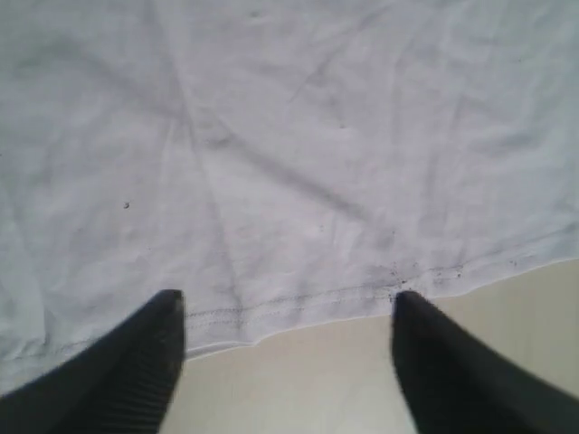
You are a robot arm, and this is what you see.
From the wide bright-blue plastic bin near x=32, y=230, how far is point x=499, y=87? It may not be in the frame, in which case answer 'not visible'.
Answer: not visible
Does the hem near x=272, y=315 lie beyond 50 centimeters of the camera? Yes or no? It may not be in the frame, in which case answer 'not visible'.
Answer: No.
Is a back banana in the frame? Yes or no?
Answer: No.
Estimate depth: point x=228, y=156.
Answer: 24.1 centimeters.
